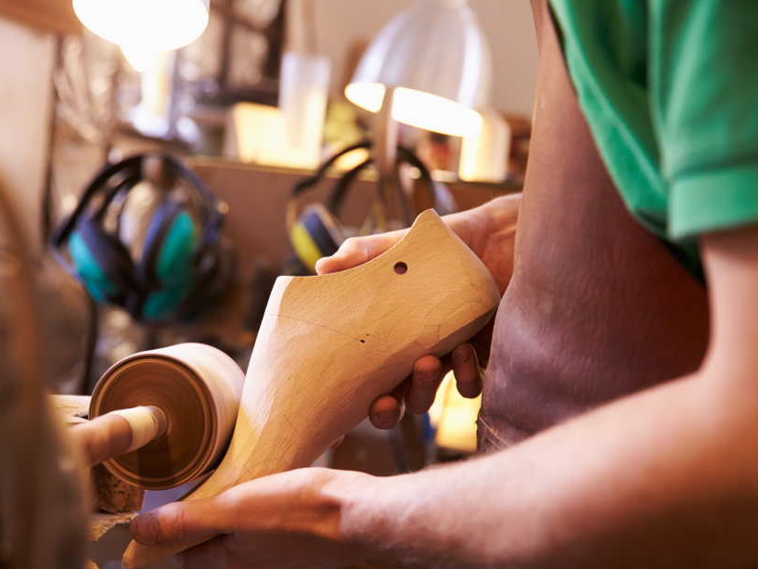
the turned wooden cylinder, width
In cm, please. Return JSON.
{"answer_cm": 10.0}
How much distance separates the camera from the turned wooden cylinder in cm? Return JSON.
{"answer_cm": 57.0}
